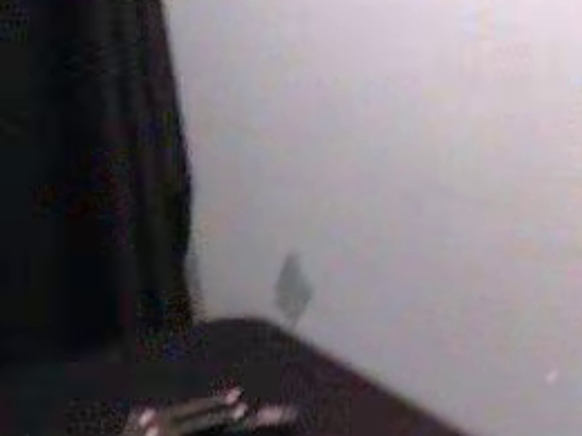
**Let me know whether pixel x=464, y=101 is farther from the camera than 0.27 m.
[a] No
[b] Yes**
b

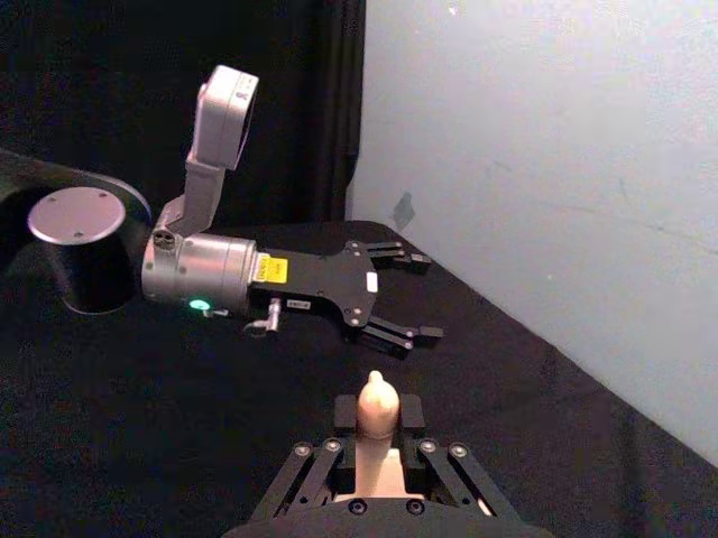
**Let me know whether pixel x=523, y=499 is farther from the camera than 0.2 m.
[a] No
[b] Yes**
b

